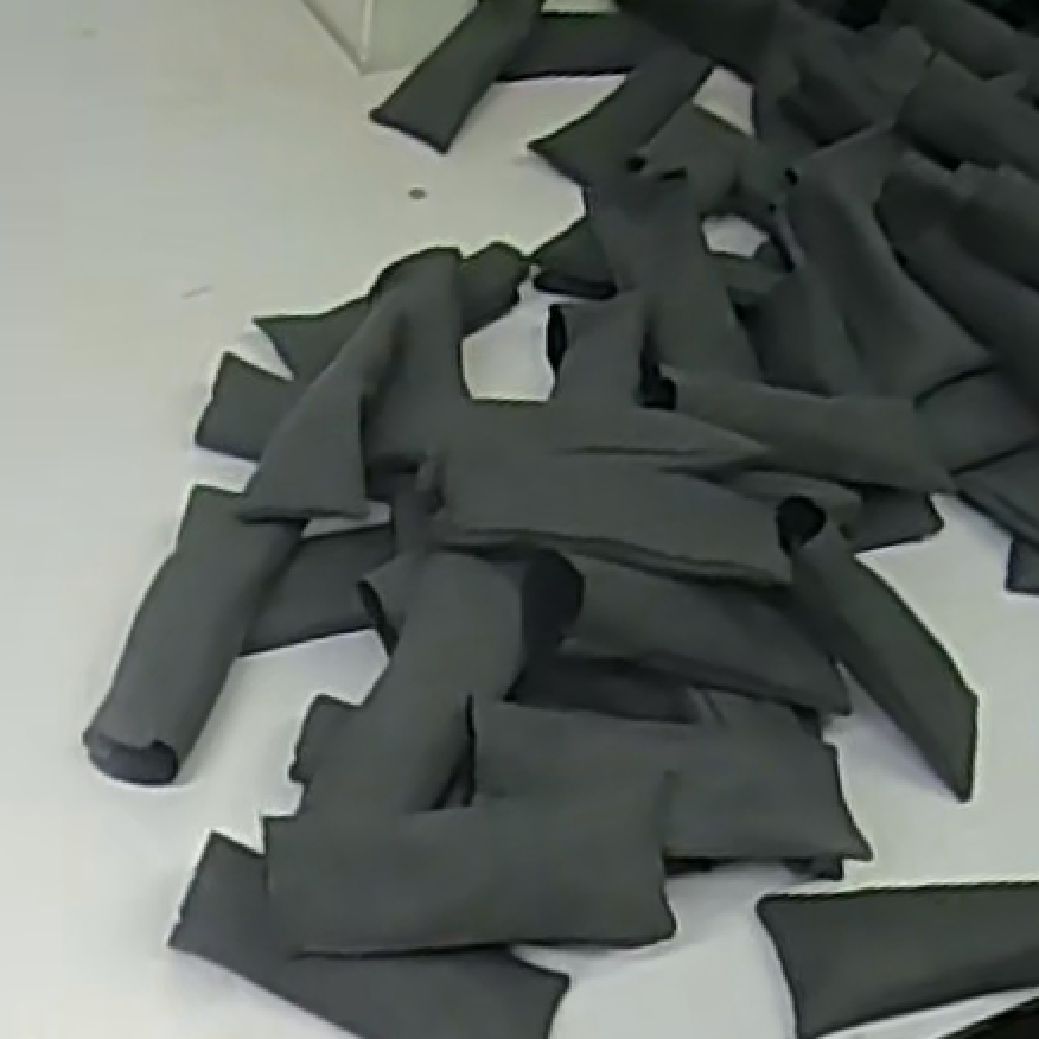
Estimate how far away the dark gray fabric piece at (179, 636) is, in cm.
51.2
